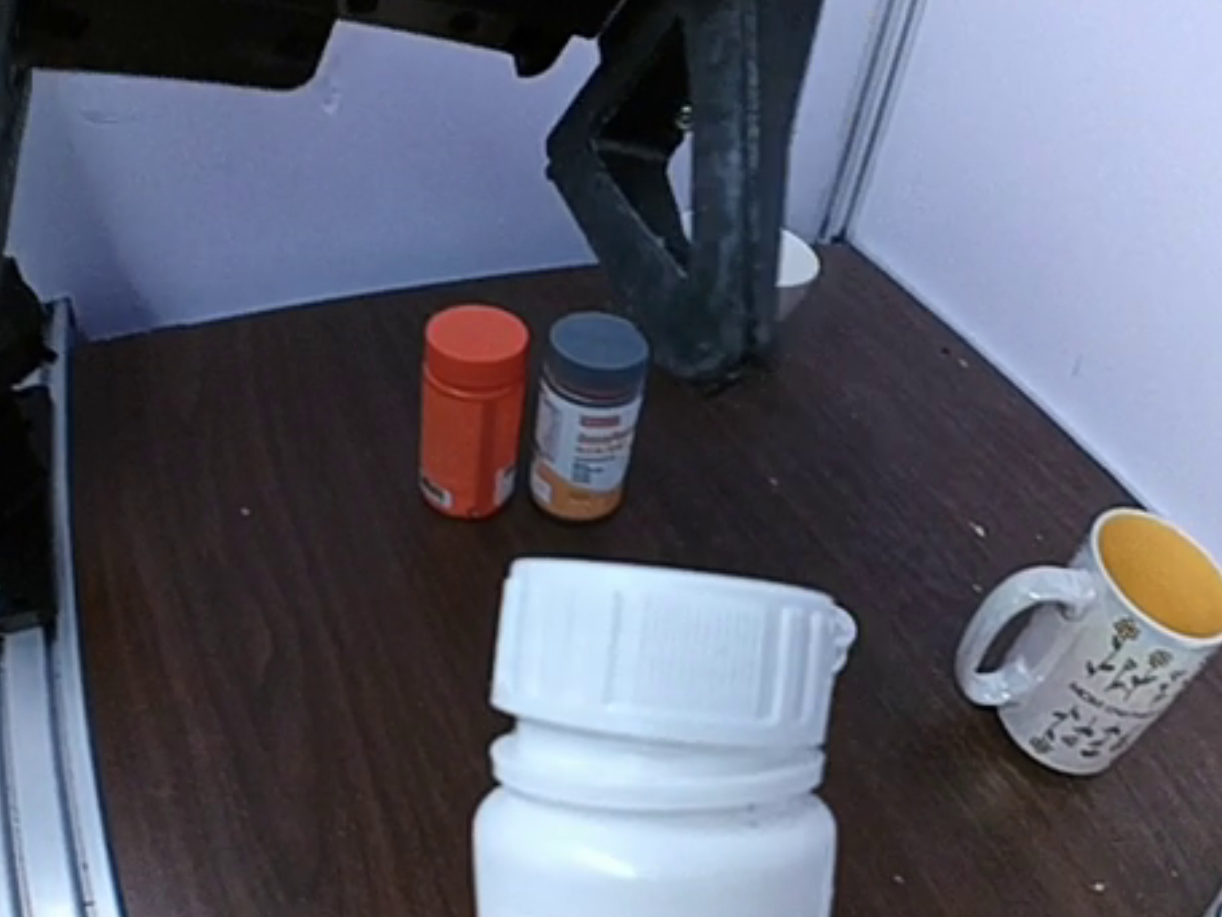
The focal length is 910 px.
Judging by true size rather than image size, which is smaller: the orange-red bottle at 475,344 or the white cap at 647,652?
the white cap
Compared with the orange-red bottle at 475,344, is the white cap at 647,652 down or up in the picture?
down
What vertical direction in the picture is the orange-red bottle at 475,344 from the white pill bottle at 652,840, up or down?
up
Compared with the orange-red bottle at 475,344, is the white cap at 647,652 closer to the camera or farther from it?
closer
